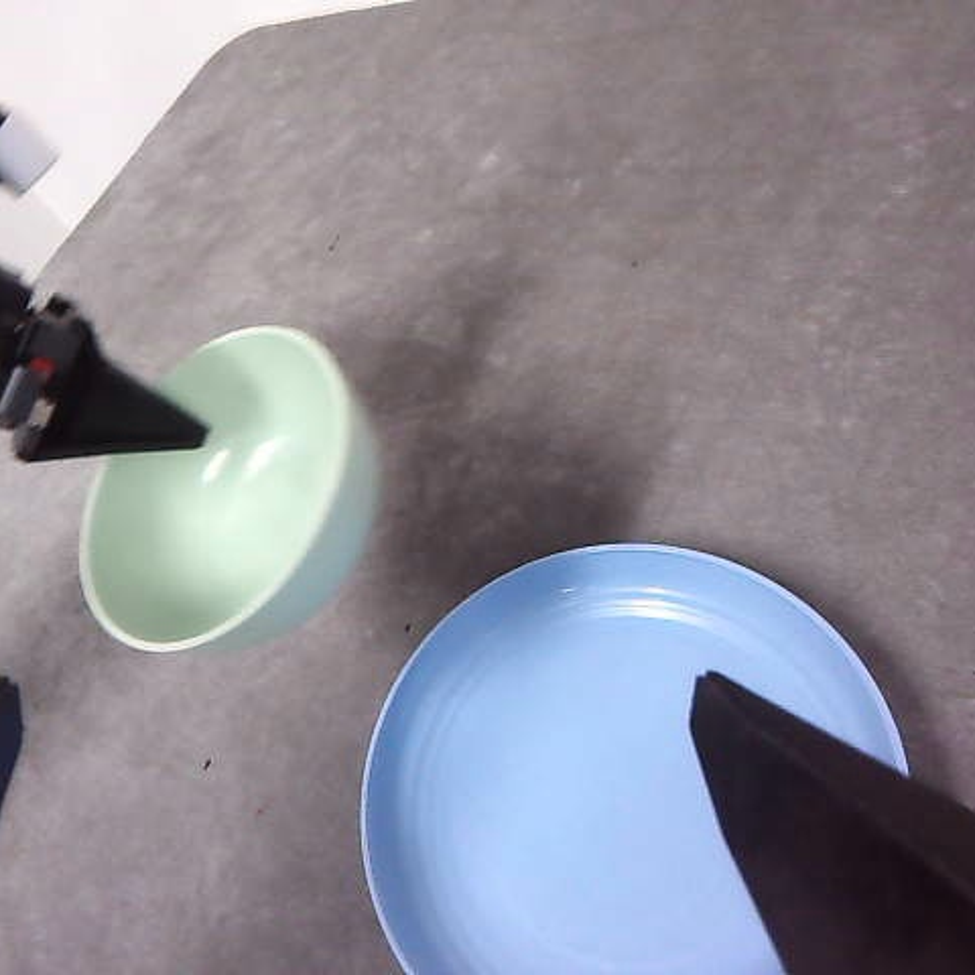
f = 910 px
Reaching the plate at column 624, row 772 means the fingers travel 10.4 centimeters to the right, 16.1 centimeters down and 18.7 centimeters forward.
The bowl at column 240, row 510 is located 30.1 centimeters from the end effector's fingertips.
